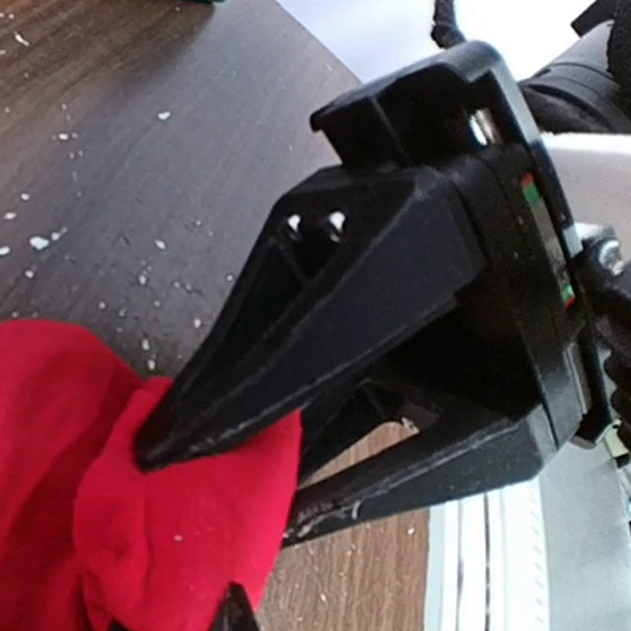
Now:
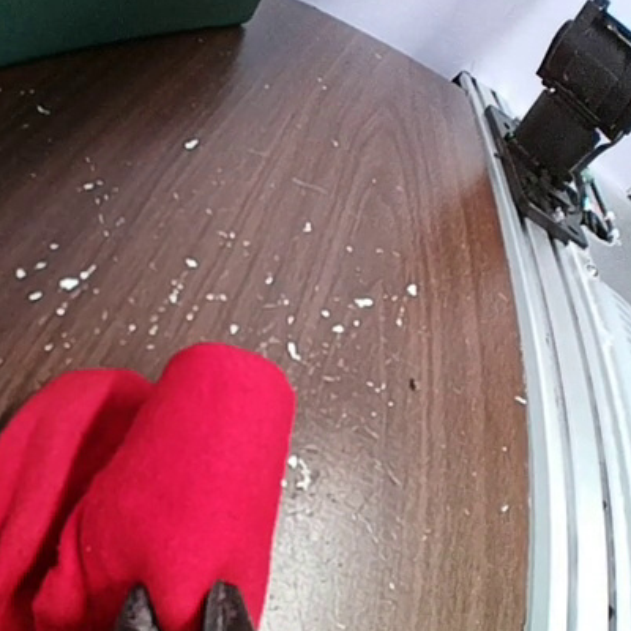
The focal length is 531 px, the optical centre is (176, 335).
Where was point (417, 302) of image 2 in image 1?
hidden
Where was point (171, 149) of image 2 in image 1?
[145, 116]
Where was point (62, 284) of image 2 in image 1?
[32, 243]
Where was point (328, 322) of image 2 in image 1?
hidden
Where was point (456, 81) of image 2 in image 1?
hidden
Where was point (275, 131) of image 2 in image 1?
[239, 122]
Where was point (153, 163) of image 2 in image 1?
[128, 127]
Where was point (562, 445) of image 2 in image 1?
hidden
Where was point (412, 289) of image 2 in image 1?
hidden
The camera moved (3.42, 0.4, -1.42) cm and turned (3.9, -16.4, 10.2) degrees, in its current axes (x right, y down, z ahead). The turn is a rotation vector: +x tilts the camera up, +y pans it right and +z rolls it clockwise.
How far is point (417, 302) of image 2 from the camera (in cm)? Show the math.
Match in image 1: hidden, so can't triangulate
Depth ≈ 20.8 cm
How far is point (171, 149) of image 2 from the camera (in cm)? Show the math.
Match in image 1: (145, 116)
Lens distortion: too large to triangulate
Depth ≈ 22.1 cm
